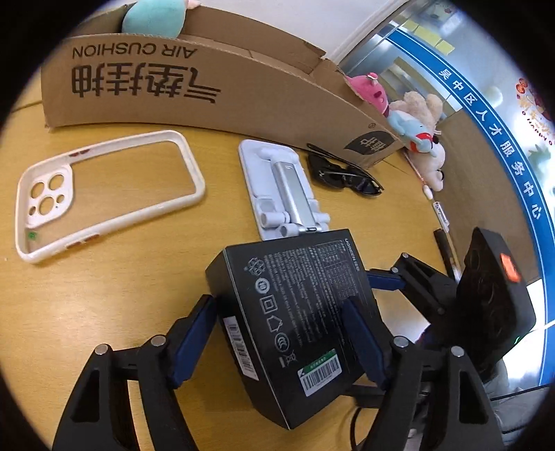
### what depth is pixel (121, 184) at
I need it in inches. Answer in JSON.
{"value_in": 4.6}

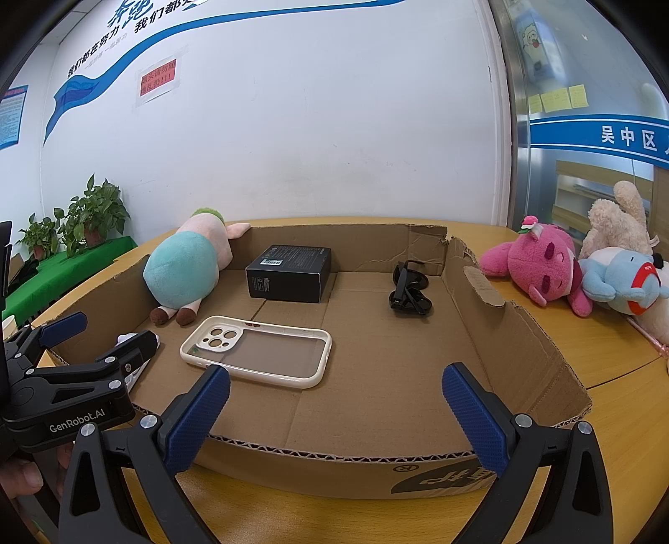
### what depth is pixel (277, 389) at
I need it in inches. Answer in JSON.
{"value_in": 8.0}

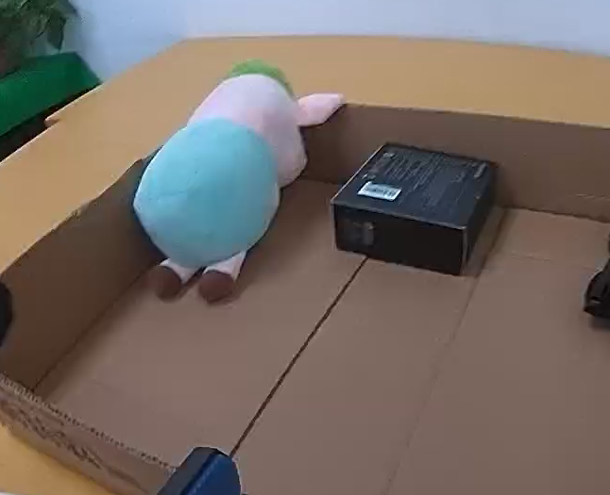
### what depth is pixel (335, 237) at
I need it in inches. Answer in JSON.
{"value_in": 18.2}

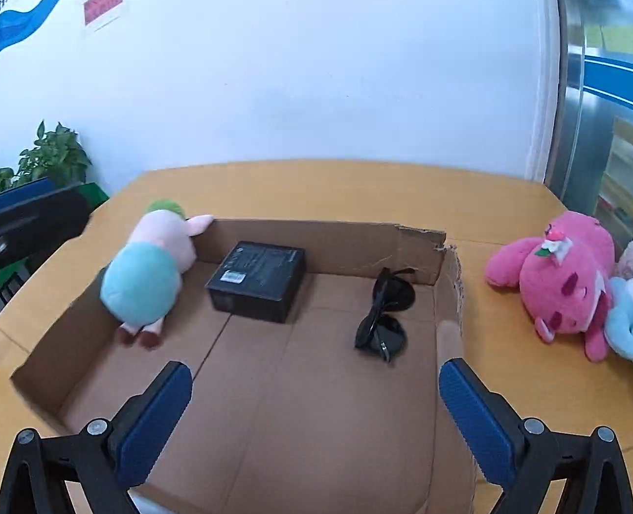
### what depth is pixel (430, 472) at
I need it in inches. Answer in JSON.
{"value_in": 7.8}

